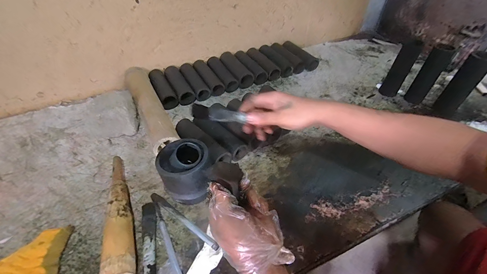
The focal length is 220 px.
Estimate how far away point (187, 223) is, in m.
0.441
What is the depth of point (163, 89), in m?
0.720
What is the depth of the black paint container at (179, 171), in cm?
46.0
